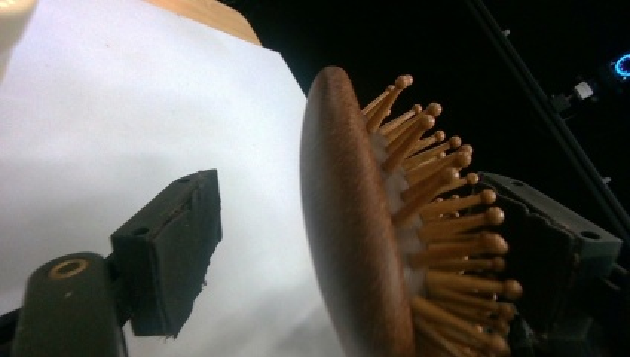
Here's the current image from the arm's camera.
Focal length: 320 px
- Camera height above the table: 0.187 m.
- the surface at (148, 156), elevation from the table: 0.000 m.
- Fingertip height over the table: 0.138 m.
